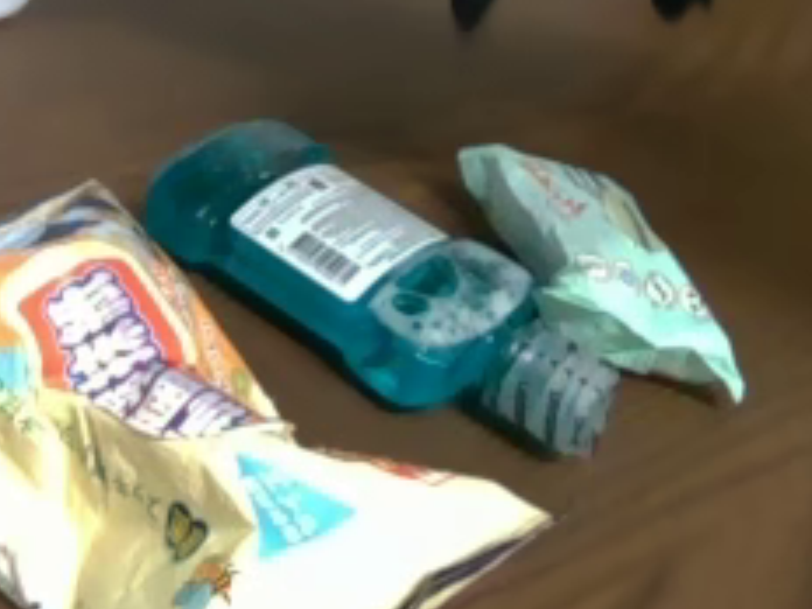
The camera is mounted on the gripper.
is the teal Listerine bottle too wide for a gripper opening of 7 cm? Reply YES or NO.
NO.

Compared to the green packet, does the cream snack bag at (218, 561) lie to the left or the right in this wrist-camera image?
Left.

In the picture, would the cream snack bag at (218, 561) be moved right or left to get to the teal Listerine bottle?
Right.

In terms of distance from the camera, is the teal Listerine bottle closer or farther than the cream snack bag at (218, 561)?
Farther.

When the cream snack bag at (218, 561) is moved over to the green packet, does it end up farther from the camera or closer to it?
Farther.

Which way in the image, up or down, should the robot move the green packet to put it at the cream snack bag at (218, 561)?
Down.

